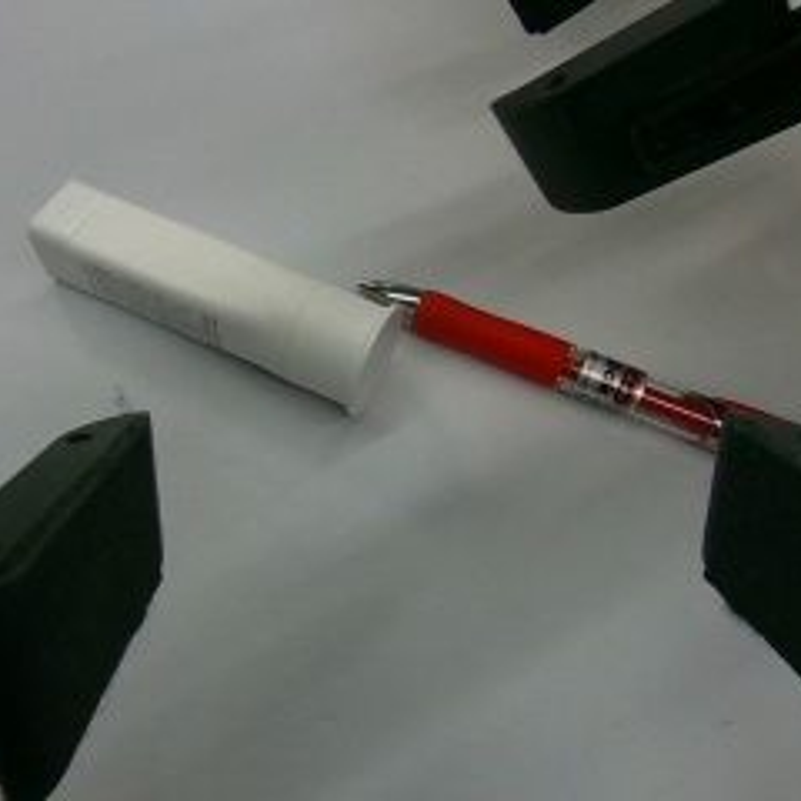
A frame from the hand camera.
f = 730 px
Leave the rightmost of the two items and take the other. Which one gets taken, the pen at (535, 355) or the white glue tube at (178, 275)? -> The white glue tube
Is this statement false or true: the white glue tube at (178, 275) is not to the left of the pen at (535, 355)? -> False
